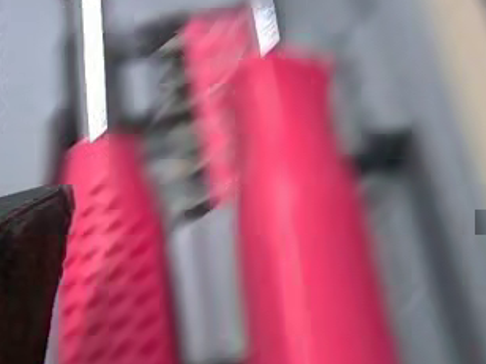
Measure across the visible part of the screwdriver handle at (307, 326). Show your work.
True size: about 2.4 cm
Endpoints: (249, 336), (384, 313)
Size in the image = sqrt((384 - 249)^2 + (336 - 313)^2) = 137 px
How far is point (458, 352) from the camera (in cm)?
12.1
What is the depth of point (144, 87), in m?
0.140
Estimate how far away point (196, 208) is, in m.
0.131
